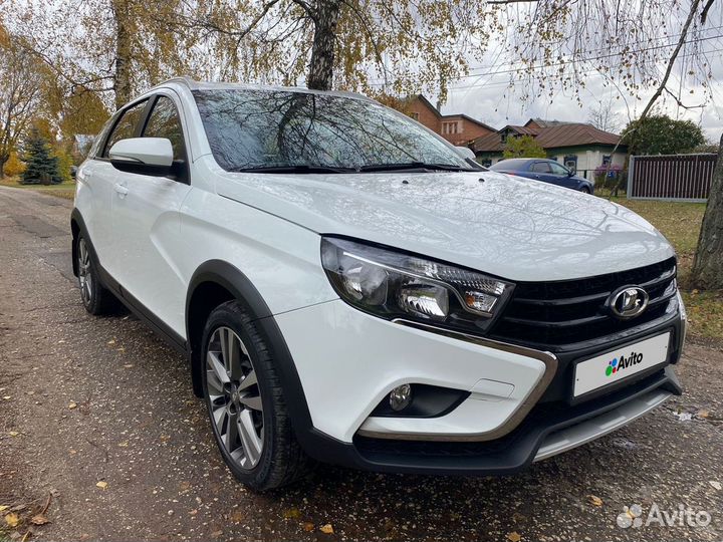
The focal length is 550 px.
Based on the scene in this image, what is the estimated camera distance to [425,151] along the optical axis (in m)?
3.32

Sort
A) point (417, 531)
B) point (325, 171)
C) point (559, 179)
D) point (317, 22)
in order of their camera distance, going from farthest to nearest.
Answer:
point (559, 179)
point (317, 22)
point (325, 171)
point (417, 531)

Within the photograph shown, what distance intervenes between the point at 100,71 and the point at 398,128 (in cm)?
1304

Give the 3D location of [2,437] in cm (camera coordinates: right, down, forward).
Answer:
(-178, 82, 270)

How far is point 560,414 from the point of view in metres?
1.87

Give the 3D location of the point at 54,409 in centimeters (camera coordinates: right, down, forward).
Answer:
(-169, 76, 301)

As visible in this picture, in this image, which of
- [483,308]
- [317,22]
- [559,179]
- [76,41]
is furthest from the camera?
[559,179]

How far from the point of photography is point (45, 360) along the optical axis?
12.1 feet

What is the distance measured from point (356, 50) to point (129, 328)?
678 cm

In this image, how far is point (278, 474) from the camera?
205 cm

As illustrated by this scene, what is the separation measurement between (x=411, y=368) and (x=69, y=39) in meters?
15.5

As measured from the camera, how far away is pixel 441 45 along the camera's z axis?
9211mm

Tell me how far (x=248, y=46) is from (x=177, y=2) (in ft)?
4.35

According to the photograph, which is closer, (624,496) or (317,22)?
(624,496)

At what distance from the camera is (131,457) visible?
2.53 m

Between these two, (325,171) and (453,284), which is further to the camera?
(325,171)

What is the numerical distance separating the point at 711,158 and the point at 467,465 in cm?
2011

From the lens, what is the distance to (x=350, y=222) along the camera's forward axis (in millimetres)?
1875

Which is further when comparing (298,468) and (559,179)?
(559,179)

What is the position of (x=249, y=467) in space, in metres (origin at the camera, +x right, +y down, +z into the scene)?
(-0.45, 0.79, 2.19)

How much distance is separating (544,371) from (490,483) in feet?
2.94

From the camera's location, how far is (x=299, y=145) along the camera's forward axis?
2.82m

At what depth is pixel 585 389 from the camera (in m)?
1.86
